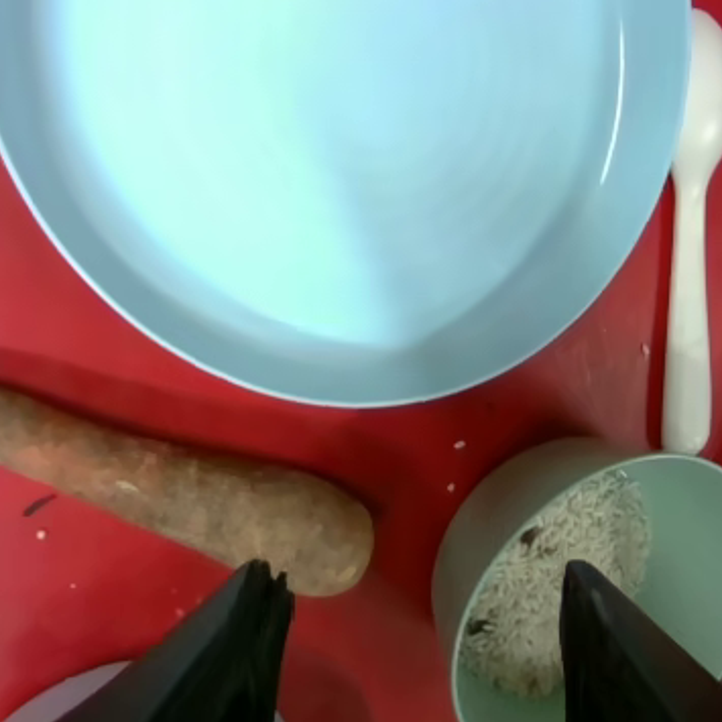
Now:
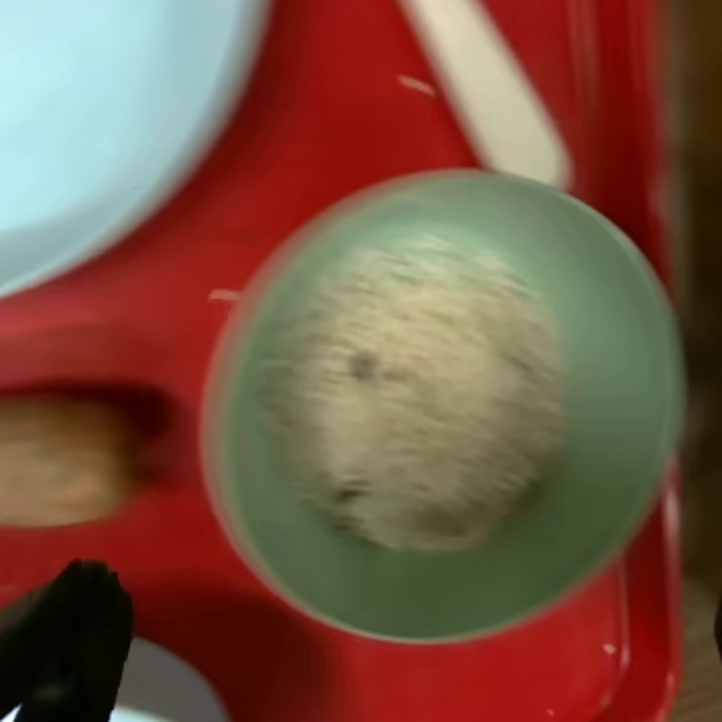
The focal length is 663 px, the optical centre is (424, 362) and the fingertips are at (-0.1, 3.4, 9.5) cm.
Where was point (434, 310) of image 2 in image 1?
[591, 512]
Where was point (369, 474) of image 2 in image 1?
[497, 619]
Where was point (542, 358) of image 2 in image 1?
[632, 566]
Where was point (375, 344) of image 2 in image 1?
[545, 522]
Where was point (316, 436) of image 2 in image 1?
[480, 575]
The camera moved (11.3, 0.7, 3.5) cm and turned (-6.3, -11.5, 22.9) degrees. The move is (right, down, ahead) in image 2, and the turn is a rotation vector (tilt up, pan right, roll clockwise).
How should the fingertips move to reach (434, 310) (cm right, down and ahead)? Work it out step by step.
Match in image 1: (591, 512)
Lens distortion: small
Corrected for the turn = (591, 512) rotated by (6.3, 11.5, -22.9) degrees = (771, 339)
Shift in x = 771 − 434 = 337 px
Pixels from centre = 771 − 424 = 347 px
Depth = (focal length × move right − pixels from centre × move ahead) / shift = (663 × 11.3 − 347 × 3.5) / 337 = (7491.9 − 1214.5) / 337 = 6277.4 / 337 = 18.6 cm
Right of the camera = (x − centre x) × depth / focal length = (434 − 424) × 18.6 / 663 = 0.3 cm
Down from the camera = (y − centre y) × depth / focal length = (310 − 362) × 18.6 / 663 = -1.5 cm
From the fingertips = (right, down, depth) − fingertips = (0.3, -1.5, 18.6) − (-0.1, 3.4, 9.5) = (0.4, -4.9, 9.1) cm
Between the fingers? no
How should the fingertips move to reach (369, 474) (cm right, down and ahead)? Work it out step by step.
Match in image 1: (497, 619)
Lens distortion: small
Corrected for the turn = (497, 619) rotated by (6.3, 11.5, -22.9) degrees = (713, 476)
Shift in x = 713 − 369 = 344 px
Pixels from centre = 713 − 424 = 289 px
Depth = (focal length × move right − pixels from centre × move ahead) / shift = (663 × 11.3 − 289 × 3.5) / 344 = (7491.9 − 1011.5) / 344 = 6480.4 / 344 = 18.8 cm
Right of the camera = (x − centre x) × depth / focal length = (369 − 424) × 18.8 / 663 = -1.6 cm
Down from the camera = (y − centre y) × depth / focal length = (474 − 362) × 18.8 / 663 = 3.2 cm
From the fingertips = (right, down, depth) − fingertips = (-1.6, 3.2, 18.8) − (-0.1, 3.4, 9.5) = (-1.5, -0.2, 9.3) cm
Between the fingers? no
